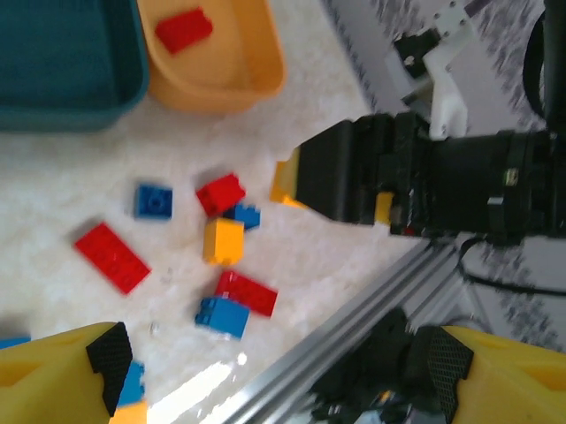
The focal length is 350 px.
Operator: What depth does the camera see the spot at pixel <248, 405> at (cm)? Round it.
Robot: 36 centimetres
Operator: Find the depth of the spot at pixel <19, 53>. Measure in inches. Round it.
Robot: 12 inches
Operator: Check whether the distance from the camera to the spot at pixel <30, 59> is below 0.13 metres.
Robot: no
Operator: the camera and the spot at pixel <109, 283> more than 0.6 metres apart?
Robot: no
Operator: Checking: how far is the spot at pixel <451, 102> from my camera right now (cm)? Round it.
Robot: 20 centimetres
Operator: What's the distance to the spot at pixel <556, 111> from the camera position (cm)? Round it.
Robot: 14 centimetres
